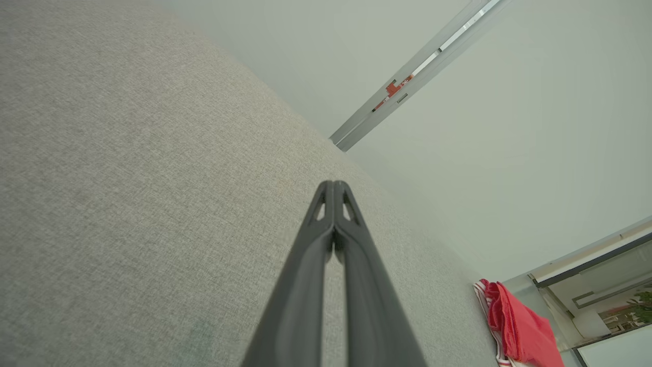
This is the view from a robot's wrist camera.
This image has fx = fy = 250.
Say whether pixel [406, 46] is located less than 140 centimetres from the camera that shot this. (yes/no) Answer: yes
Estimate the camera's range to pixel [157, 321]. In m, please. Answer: Looking through the camera, pixel [157, 321] is about 0.146 metres away.
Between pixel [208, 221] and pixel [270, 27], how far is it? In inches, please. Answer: Straight-line distance, pixel [270, 27] to pixel [208, 221]: 25.2 inches.
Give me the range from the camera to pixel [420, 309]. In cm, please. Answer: Pixel [420, 309] has a depth from the camera of 32.4 centimetres.
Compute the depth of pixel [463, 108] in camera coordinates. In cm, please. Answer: Along the camera's viewing axis, pixel [463, 108] is 71.5 centimetres out.
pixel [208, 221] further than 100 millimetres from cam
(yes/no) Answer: yes
